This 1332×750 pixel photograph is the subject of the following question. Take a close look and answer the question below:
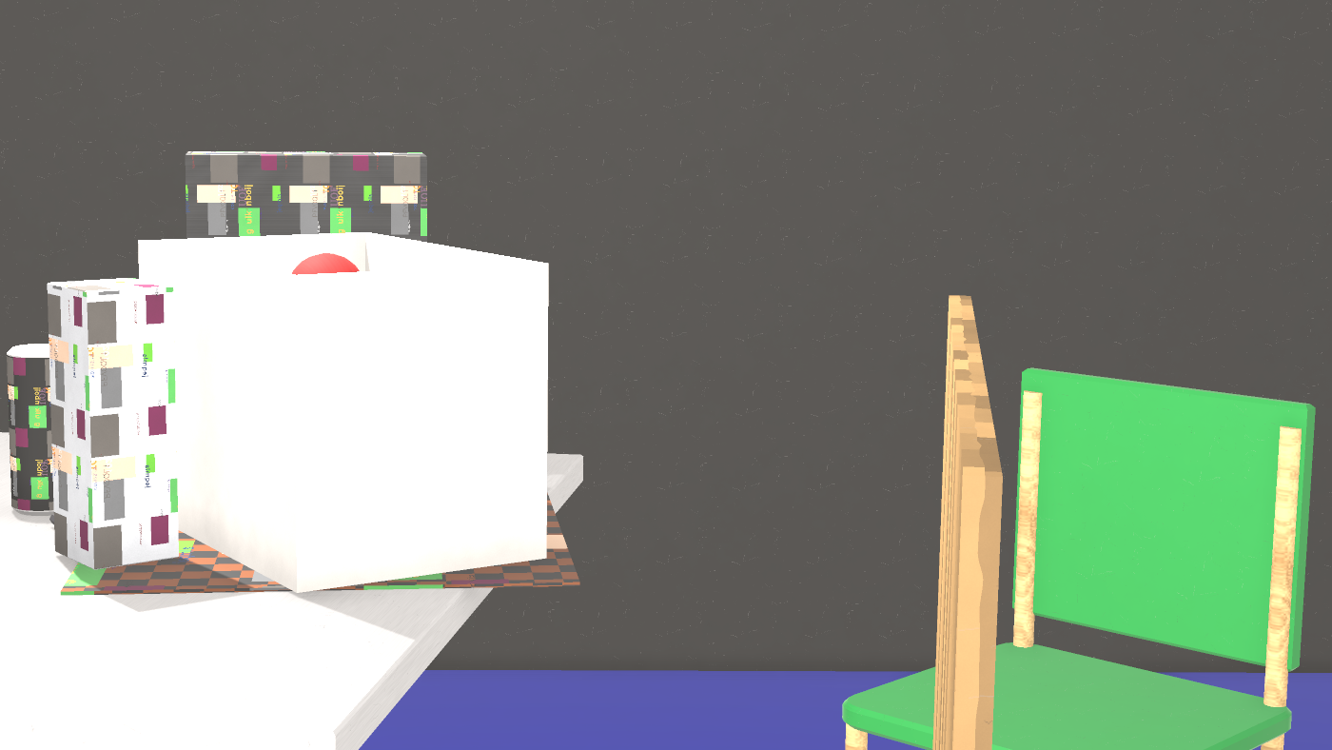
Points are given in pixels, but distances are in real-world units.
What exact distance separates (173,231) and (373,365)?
9.363ft

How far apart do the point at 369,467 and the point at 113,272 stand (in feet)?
9.471

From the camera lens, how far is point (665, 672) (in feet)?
14.215

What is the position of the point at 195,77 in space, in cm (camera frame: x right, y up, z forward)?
(-93.7, 59.2, 412.5)

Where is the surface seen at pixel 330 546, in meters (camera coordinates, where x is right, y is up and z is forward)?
(-0.233, -0.119, 1.441)

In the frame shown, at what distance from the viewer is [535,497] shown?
1529 millimetres

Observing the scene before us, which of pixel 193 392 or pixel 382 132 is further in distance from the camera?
pixel 382 132

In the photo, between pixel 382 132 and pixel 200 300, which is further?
pixel 382 132

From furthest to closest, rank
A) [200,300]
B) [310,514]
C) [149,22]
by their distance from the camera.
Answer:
[149,22], [200,300], [310,514]

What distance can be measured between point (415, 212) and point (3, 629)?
61.0 cm

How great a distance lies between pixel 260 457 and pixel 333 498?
0.070 meters

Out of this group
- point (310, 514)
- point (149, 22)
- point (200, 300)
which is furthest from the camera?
point (149, 22)

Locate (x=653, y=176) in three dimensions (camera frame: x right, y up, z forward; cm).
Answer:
(-2.6, 40.1, 418.9)

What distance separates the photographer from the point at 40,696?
1203 mm

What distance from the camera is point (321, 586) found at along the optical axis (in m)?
1.441

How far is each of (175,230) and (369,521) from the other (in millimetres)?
2851

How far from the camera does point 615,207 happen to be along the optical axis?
4196 millimetres

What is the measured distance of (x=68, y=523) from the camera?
151.5 centimetres

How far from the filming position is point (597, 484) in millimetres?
4280

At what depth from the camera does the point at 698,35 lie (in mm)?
4151

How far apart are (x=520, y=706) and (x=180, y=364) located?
259.0cm

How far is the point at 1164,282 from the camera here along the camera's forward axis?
4.262 m
